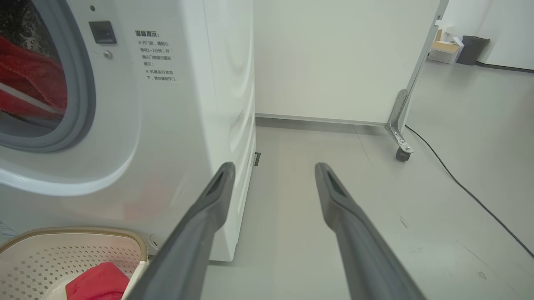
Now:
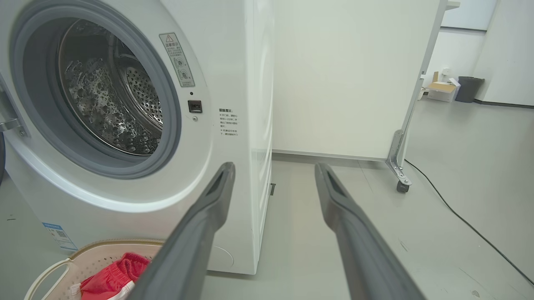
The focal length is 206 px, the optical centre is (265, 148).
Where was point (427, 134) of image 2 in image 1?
[428, 97]
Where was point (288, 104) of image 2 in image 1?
[274, 57]
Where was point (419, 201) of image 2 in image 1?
[419, 169]
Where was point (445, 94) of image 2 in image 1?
[447, 55]
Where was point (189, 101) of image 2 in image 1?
[92, 24]
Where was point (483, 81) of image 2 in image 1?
[488, 41]
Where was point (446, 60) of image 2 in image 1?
[451, 17]
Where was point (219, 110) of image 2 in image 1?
[136, 33]
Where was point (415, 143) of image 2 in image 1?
[416, 107]
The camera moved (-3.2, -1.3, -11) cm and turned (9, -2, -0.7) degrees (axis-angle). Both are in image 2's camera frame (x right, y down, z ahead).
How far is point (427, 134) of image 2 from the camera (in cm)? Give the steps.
In image 1: (428, 97)
Lens distortion: small
Without the rotation = (428, 97) rotated by (-9, 2, 0.7) degrees = (436, 131)
Shift in x = 436 - 427 = 9 px, too small to triangulate
Estimated depth ≈ 132.5 cm
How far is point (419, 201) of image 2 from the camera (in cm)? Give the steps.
In image 1: (419, 169)
Lens distortion: small
Without the rotation = (419, 169) rotated by (-9, 2, 0.7) degrees = (435, 206)
Shift in x = 435 - 419 = 16 px
Pixels from centre = 435 - 265 = 170 px
Depth = (focal length × move right - pixels from centre × move ahead) / shift = (206 × (-3.2) - 170 × (-11)) / 16 = (-659.2 - (-1870)) / 16 = 1210.8 / 16 = 75.7 cm
